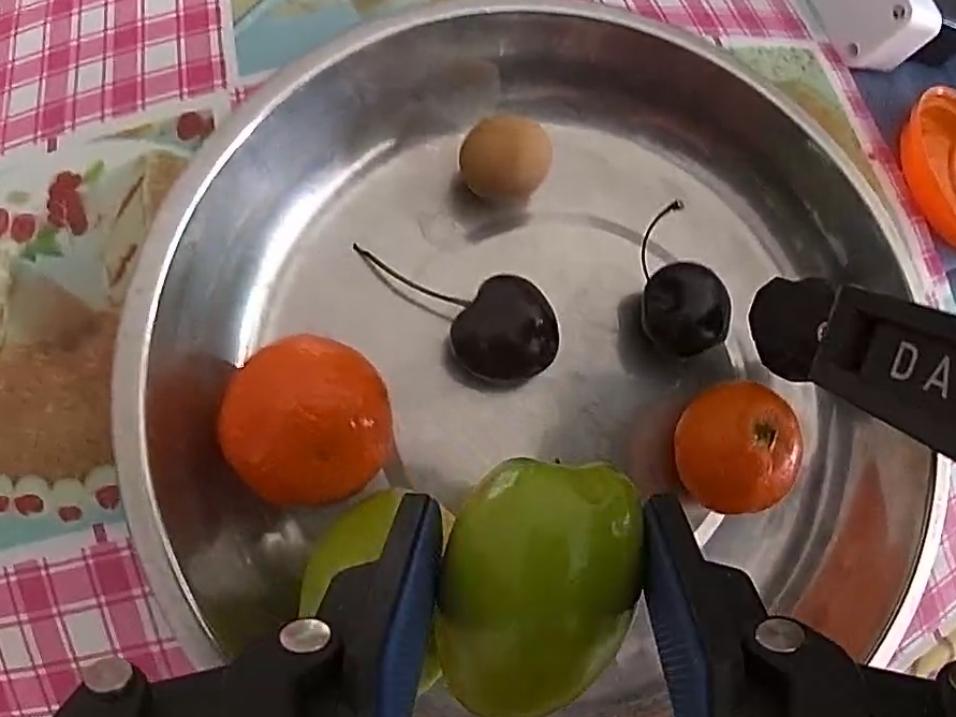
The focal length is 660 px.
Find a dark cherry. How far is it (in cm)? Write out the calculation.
Location: (682, 307)
Opposite edges: (640, 301), (706, 267)
Apparent span = √((706 − 640)² + (301 − 267)²) = 74 px
True span ≈ 2.1 cm
Depth = focal length × true span / apparent span = 660 × 2.1 / 74 = 18.7 cm
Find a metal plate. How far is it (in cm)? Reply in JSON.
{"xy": [342, 151], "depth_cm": 17.5}
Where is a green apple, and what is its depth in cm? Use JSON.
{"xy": [545, 549], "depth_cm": 10.4}
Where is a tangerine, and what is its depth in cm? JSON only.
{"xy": [307, 413], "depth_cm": 13.3}
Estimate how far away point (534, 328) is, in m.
0.167
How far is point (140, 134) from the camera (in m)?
0.168
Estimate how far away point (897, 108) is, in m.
0.265
